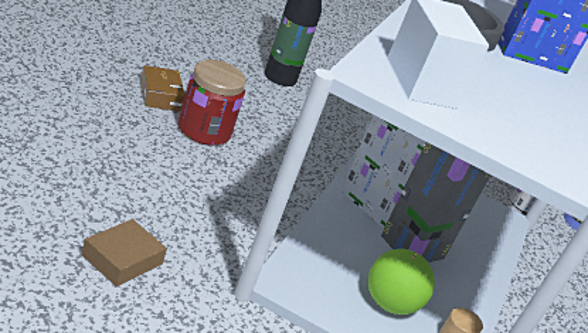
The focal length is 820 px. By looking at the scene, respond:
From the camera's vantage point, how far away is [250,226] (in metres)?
1.094

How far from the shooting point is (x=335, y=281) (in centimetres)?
103.1

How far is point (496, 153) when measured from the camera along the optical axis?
79.3cm

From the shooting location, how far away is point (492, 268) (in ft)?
3.803

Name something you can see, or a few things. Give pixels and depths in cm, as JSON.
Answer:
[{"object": "jar", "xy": [211, 102], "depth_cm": 117.0}, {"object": "cylinder", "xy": [459, 330], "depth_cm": 96.7}, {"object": "box", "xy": [434, 204], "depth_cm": 105.0}]

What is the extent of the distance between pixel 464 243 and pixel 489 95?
35.0 centimetres

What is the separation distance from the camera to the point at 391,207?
1137 mm

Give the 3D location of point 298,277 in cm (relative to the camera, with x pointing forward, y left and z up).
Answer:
(101.6, -0.6, -13.7)

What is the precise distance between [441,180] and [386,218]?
137 millimetres

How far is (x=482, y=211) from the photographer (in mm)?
1275

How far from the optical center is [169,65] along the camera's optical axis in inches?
53.90

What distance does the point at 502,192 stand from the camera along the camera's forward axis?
1.376 metres

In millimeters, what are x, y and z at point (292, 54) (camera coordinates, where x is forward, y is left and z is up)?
(1400, 1, 187)
